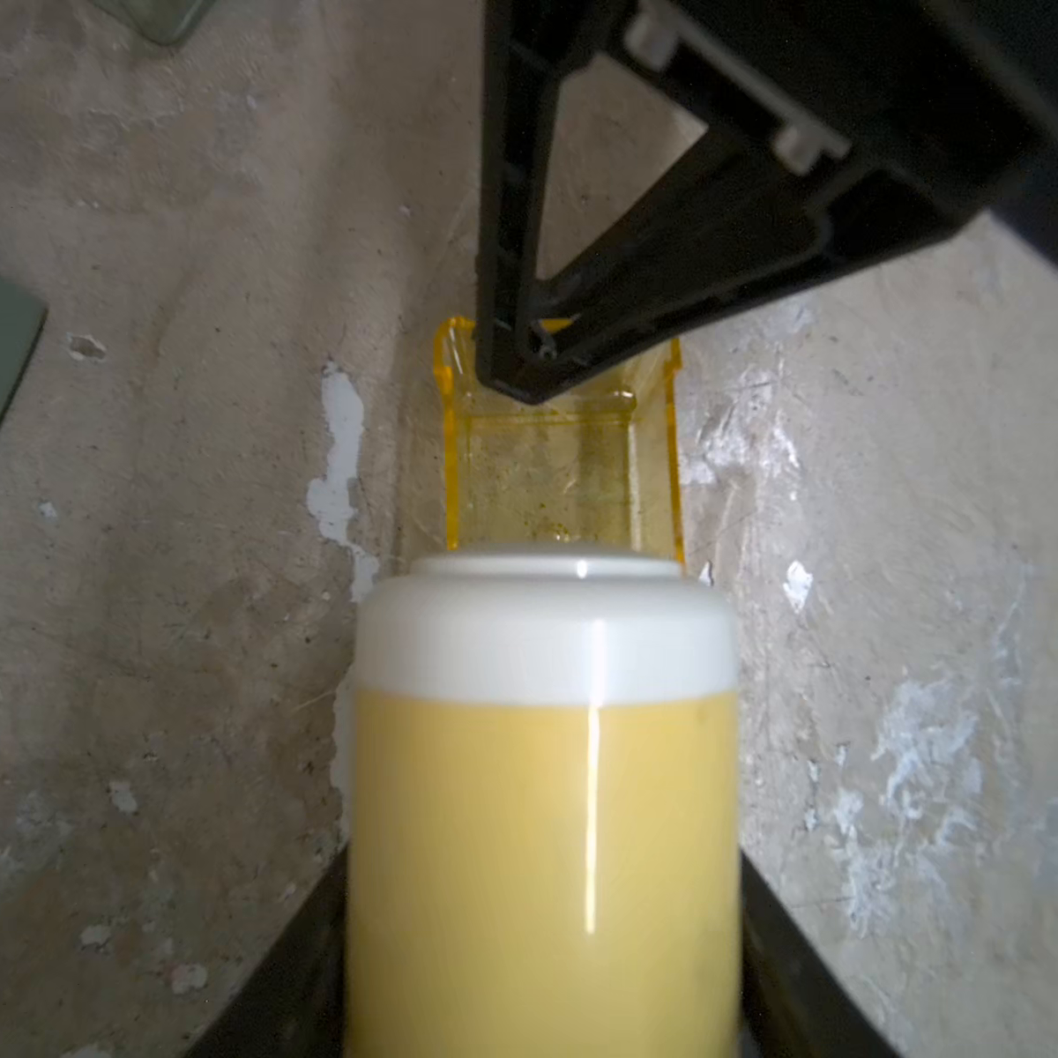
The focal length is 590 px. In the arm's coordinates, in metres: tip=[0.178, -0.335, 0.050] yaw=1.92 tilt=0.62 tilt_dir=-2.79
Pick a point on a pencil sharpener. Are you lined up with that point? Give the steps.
Pencil sharpener: pixel (546, 778)
Spot straight below the gripper: (547, 782)
Error right in the image ~ 0.000 m
Error up in the image ~ 0.022 m
Image right, in the arm's axes = (cos(yaw), sin(yaw)) = (cos(1.92), sin(1.92)) = (-0.342, 0.940)
Image up, in the arm's axes = (-sin(yaw), cos(yaw)) = (-0.940, -0.342)
Move = error right * image right + error up * image up = 0.000 * (-0.342, 0.940) + 0.022 * (-0.940, -0.342) = (-0.021, -0.008) m
New position = tip + move = (0.178, -0.335) + (-0.021, -0.008) = (0.157, -0.343) m
Length of the move = sqrt((-0.021)**2 + (-0.008)**2) = 0.022 m
Lined up (within 0.02 m)? 0.022 >= 0.02, so no
